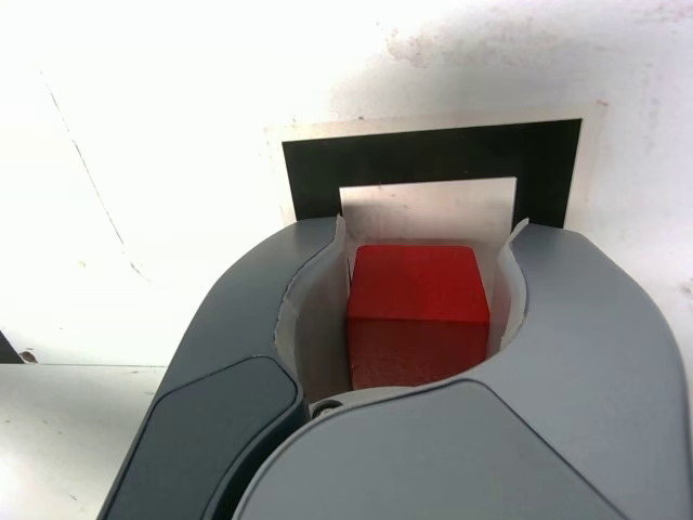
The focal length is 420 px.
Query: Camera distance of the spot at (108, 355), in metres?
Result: 0.219 m.
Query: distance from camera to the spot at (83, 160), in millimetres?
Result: 160 mm or so.
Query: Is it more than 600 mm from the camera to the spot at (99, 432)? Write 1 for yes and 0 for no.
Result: 0
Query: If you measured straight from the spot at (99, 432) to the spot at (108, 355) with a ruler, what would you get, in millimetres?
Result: About 76 mm, straight-line.
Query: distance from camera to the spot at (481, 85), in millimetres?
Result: About 130 mm from the camera.
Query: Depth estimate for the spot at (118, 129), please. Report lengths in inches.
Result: Approximately 6.0 in.
